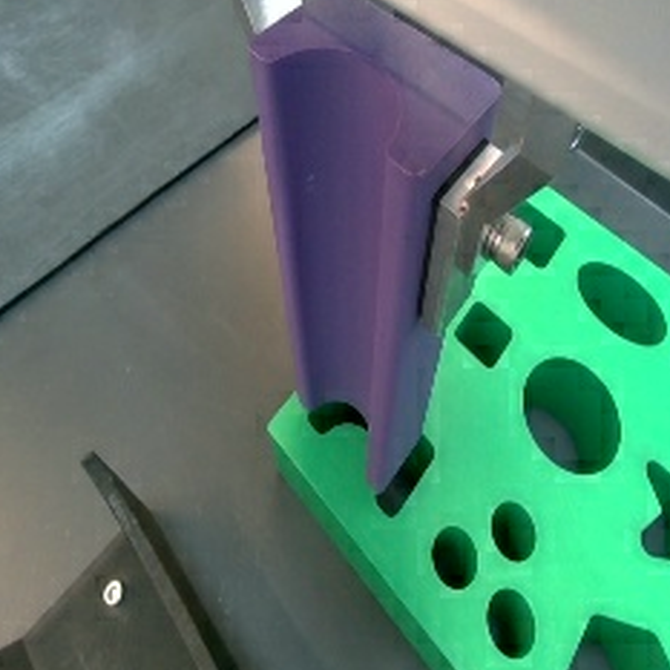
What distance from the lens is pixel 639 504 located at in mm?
225

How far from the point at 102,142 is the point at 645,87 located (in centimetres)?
38.3

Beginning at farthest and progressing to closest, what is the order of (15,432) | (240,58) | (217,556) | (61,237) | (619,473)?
(240,58) → (61,237) → (15,432) → (217,556) → (619,473)

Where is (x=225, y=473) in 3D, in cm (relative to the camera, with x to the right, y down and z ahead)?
(-6.9, 6.5, 28.5)

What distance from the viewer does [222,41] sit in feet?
1.303

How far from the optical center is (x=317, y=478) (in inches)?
9.17

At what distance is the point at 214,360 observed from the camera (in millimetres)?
318

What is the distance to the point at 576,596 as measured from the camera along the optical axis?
0.209 meters

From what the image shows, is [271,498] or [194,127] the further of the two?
[194,127]

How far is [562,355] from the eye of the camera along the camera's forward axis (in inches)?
10.23

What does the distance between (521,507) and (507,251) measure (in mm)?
152

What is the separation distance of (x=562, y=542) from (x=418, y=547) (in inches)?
2.79

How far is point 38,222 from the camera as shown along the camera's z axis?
0.338 m

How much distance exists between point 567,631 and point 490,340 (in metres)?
0.131

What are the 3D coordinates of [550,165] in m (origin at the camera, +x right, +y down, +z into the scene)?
(0.044, -0.026, 0.091)

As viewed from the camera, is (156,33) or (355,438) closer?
(355,438)

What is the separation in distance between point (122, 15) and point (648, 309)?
419 millimetres

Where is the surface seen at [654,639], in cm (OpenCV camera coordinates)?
(14.6, 10.5, 20.5)

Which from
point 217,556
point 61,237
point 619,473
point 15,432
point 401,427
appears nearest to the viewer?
point 401,427

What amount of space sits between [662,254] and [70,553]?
45.1 cm

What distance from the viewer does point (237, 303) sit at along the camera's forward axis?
33.7 cm

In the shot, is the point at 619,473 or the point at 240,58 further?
the point at 240,58

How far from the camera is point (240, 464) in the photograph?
0.287 metres
